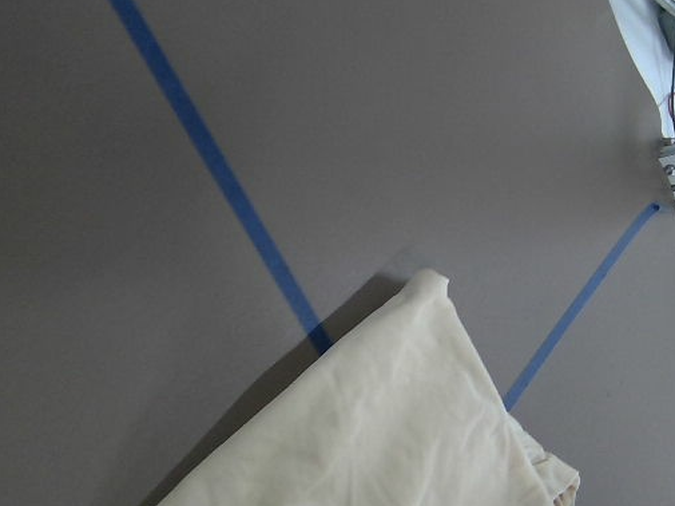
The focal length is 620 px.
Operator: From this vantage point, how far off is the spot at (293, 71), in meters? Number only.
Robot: 0.320
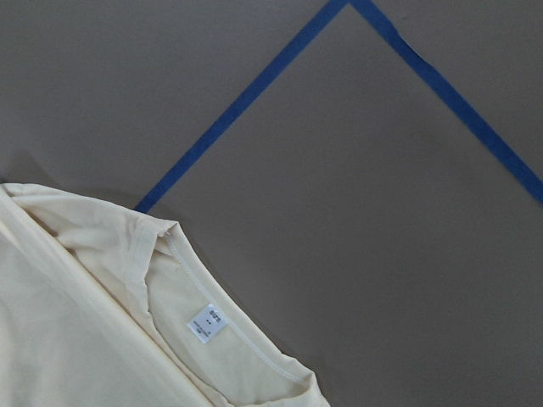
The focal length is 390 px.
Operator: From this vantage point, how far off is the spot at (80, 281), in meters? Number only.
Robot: 0.317
